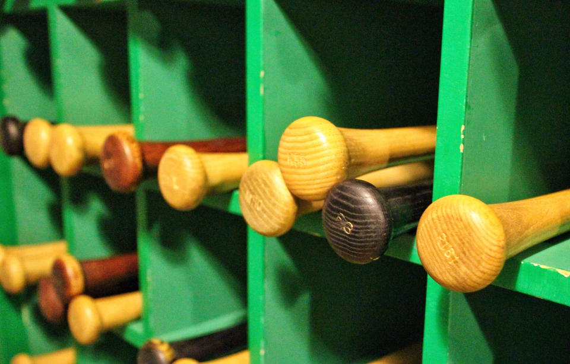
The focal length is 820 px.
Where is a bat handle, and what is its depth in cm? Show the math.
Pixel: (197, 174)
Edges: (159, 182), (247, 165)
Apparent span = √((247 - 159)² + (182 - 165)²) = 90 px
Physical span ≈ 6.9 cm
Distance = focal length × physical span / apparent span = 820 × 6.9 / 90 = 62.9 cm
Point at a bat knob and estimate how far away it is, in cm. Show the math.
Pixel: (461, 243)
Edges: (441, 198), (481, 288)
Apparent span = √((481 - 441)² + (288 - 198)²) = 98 px
Physical span ≈ 5.6 cm
Distance = focal length × physical span / apparent span = 820 × 5.6 / 98 = 46.9 cm
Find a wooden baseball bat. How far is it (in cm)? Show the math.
Pixel: (285, 207)
Edges: (239, 205), (431, 169)
Apparent span = √((431 - 239)² + (205 - 169)²) = 195 px
Physical span ≈ 13.7 cm
Distance = focal length × physical span / apparent span = 820 × 13.7 / 195 = 57.6 cm
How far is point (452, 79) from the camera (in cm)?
50.9
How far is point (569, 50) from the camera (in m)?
0.582
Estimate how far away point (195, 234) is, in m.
0.822
